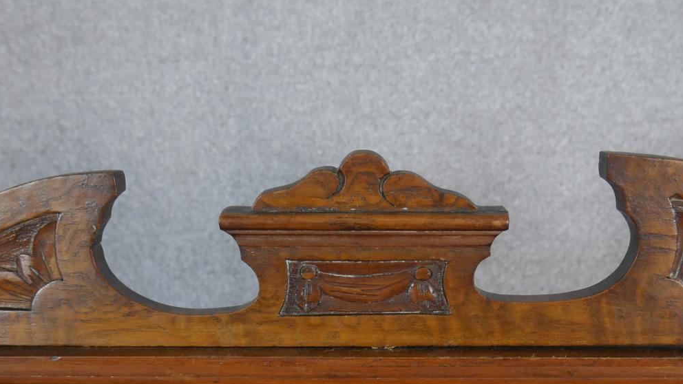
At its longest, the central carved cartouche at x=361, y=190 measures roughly 17.8 cm.
